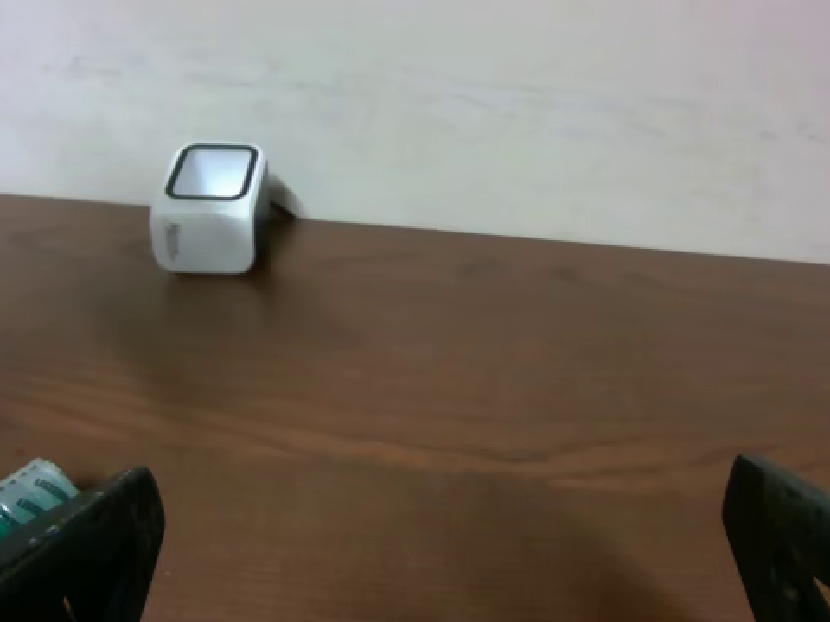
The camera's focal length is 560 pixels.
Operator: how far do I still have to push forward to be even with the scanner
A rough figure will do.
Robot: ~39 cm.
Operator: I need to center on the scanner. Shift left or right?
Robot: Left.
